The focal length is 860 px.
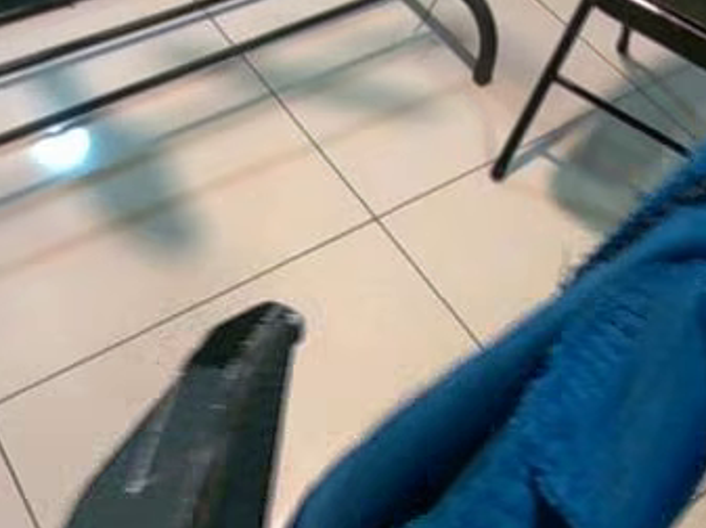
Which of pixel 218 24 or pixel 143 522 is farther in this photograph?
pixel 218 24

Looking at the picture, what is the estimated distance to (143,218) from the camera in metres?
1.076

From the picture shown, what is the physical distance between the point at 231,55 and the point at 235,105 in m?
0.083

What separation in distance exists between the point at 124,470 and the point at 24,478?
898mm

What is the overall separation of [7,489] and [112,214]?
0.339 metres

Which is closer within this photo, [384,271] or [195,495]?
[195,495]

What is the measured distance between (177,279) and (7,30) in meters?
0.460

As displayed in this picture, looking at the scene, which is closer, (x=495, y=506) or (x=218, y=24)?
(x=495, y=506)

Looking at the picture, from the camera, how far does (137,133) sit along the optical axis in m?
1.148

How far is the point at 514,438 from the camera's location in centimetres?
7.6

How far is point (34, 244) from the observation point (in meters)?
1.026

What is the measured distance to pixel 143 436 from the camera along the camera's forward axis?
8.7 cm

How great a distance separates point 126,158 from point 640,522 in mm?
1103

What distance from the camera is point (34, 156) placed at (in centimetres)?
109.7

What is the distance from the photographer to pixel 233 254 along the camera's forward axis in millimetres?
1078

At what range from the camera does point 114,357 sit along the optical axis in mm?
980

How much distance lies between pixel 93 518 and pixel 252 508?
14mm

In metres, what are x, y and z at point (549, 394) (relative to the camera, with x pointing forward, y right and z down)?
(0.078, 0.018, 0.012)

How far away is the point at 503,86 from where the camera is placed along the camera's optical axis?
1282mm

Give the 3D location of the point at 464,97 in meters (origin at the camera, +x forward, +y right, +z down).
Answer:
(1.262, 0.168, -0.252)

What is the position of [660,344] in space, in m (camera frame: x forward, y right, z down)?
(0.081, 0.030, 0.008)
